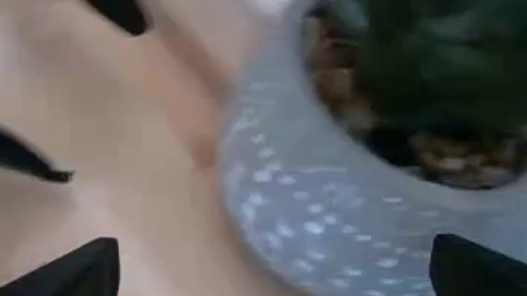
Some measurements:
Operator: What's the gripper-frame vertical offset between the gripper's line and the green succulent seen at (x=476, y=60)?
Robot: 4.2 centimetres up.
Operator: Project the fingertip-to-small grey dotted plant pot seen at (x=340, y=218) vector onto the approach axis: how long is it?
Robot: 1.2 centimetres forward.
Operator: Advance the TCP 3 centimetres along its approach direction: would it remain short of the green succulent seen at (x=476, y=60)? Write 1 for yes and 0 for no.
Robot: 0
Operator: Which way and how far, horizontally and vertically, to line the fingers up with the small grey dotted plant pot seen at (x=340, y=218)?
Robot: Adjust 1.5 centimetres to the right and 0.4 centimetres up.
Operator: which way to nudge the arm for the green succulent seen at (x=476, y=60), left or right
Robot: Right, that's it.
